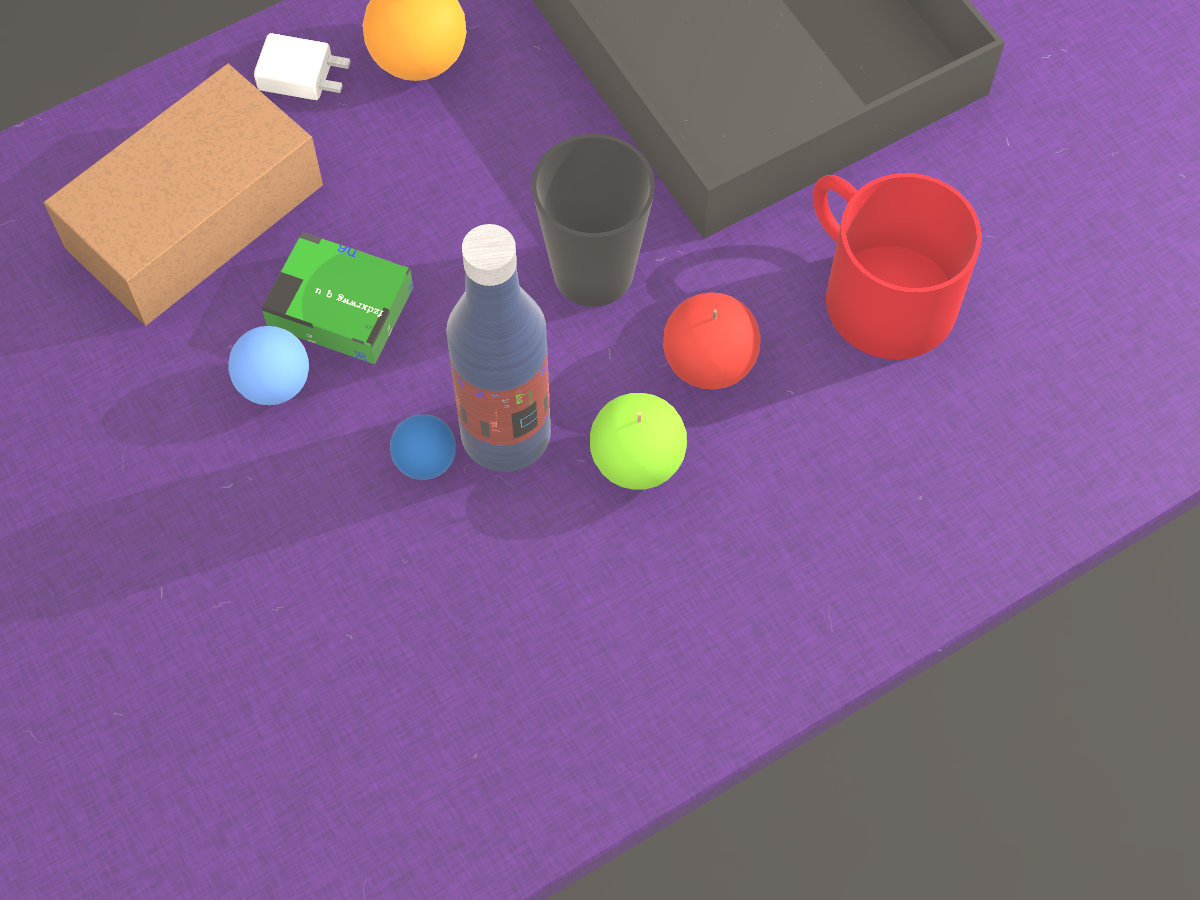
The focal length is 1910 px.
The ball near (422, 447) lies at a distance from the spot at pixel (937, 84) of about 0.45 meters.
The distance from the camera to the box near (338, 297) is 1.29 meters.
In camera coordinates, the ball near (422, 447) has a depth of 1.22 meters.
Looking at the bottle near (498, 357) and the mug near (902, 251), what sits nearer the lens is the bottle.
